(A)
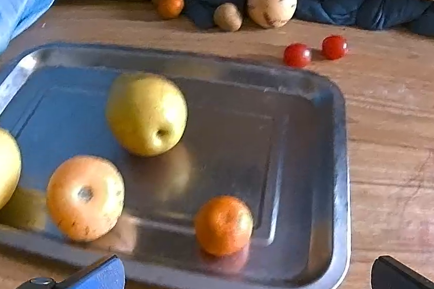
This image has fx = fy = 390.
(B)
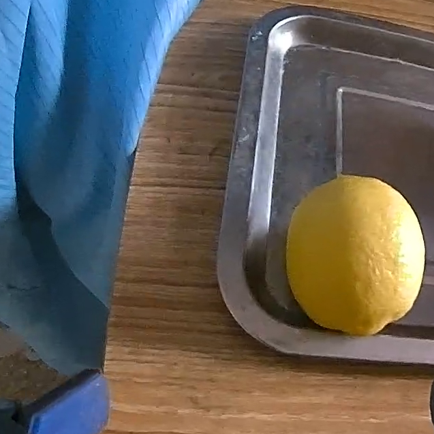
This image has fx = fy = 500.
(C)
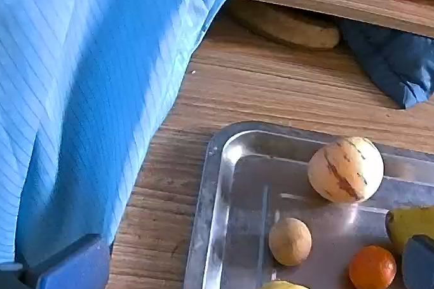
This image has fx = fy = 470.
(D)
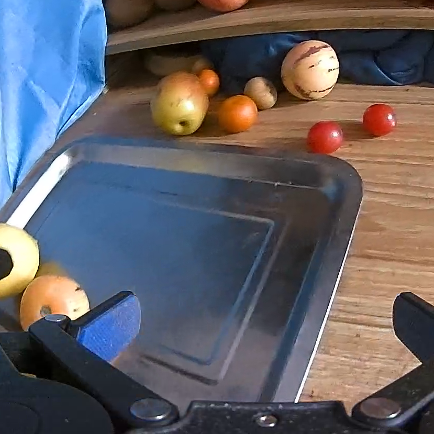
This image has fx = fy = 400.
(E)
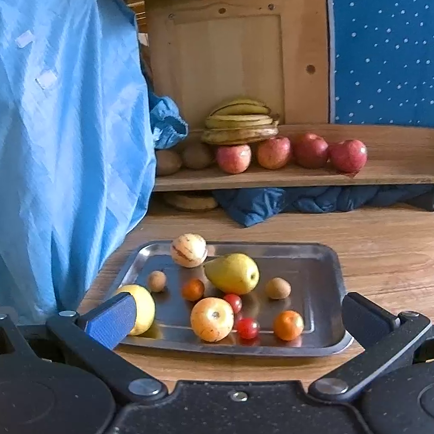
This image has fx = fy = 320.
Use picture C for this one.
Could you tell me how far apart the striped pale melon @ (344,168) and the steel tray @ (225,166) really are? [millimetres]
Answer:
74 mm
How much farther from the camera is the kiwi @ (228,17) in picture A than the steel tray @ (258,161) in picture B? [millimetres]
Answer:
132 mm
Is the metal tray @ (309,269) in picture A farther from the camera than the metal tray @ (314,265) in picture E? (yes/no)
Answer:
No
